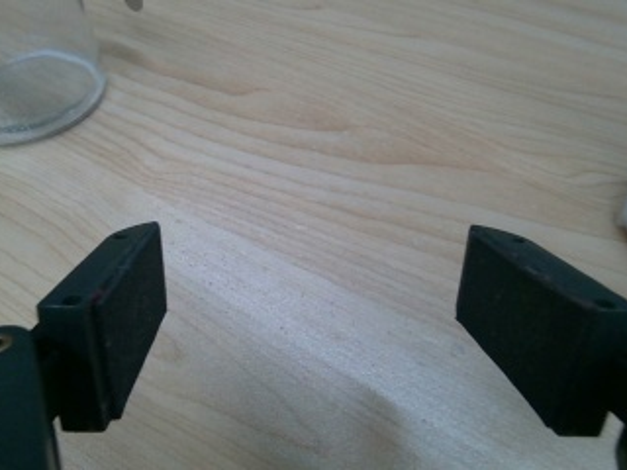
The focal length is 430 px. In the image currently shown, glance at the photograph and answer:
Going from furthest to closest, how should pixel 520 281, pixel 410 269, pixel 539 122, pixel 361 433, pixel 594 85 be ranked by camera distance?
pixel 594 85 > pixel 539 122 > pixel 410 269 > pixel 361 433 > pixel 520 281

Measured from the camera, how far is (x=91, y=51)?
0.178 m

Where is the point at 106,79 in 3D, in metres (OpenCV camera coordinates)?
(-0.103, -0.077, 0.202)

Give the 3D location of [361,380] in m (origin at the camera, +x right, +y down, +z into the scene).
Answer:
(0.014, 0.043, 0.127)

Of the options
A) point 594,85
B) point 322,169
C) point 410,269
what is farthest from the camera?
point 594,85

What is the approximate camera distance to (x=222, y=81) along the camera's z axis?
211mm

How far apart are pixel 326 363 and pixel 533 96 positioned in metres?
0.184

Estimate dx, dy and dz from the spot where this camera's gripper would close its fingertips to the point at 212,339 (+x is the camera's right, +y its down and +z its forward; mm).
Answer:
(-30, 24, 16)

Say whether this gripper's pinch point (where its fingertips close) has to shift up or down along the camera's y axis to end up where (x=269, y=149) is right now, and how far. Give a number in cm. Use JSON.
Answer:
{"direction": "up", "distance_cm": 4.5}

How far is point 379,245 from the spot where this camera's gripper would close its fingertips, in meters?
0.052

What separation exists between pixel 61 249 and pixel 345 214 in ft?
0.342

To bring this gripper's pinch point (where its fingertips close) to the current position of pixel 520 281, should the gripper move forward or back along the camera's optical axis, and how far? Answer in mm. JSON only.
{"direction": "back", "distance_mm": 28}

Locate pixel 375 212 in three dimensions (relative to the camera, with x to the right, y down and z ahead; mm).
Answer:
(24, -9, 169)

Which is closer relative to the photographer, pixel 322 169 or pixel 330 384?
pixel 330 384

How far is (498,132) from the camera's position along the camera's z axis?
208mm

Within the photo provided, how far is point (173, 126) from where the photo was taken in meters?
0.186

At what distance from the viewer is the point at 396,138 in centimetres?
19.7

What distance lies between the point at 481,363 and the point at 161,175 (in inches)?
5.26

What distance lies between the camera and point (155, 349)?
125mm

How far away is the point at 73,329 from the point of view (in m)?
0.063

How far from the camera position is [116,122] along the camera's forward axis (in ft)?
0.604

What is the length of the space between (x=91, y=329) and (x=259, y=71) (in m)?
0.185

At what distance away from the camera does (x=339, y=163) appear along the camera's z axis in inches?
7.20

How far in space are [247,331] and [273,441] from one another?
3.3cm

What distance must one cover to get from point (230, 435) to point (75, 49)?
6.29 inches

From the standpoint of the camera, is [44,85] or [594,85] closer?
[44,85]

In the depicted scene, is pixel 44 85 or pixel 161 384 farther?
pixel 44 85
